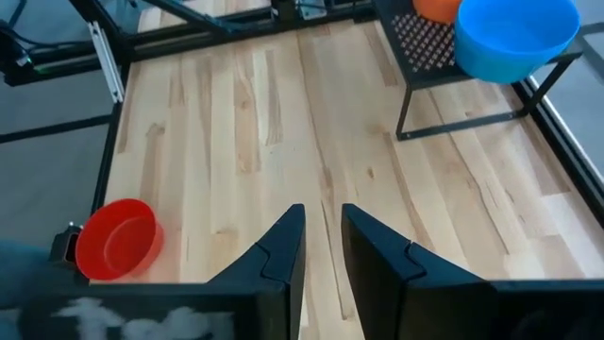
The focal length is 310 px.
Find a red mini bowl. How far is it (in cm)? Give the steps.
Pixel: (120, 240)
Endpoints: (119, 200), (119, 277)
Span in the image = 277 - 200 = 77 px
Actual span ≈ 11.2 cm
Distance = focal length · actual span / span in the image = 310 · 11.2 / 77 = 45.1 cm
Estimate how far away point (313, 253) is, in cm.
43.5
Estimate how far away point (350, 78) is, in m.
0.580
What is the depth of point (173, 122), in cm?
58.2
